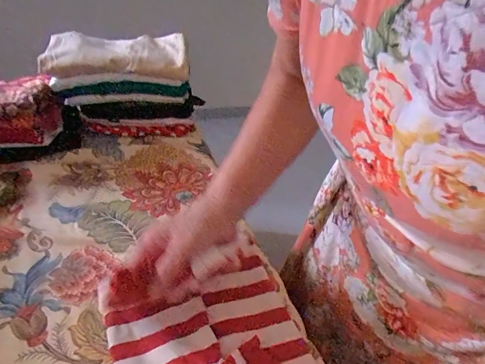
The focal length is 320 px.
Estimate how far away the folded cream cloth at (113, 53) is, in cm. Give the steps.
Opposite edges: (37, 57), (187, 60)
Actual size ≈ 30.4 cm
Size in pixels = √((187 − 37)² + (60 − 57)²) = 150 px
Depth = focal length × actual size ÷ size in pixels = 320 × 30.4 ÷ 150 = 64.9 cm
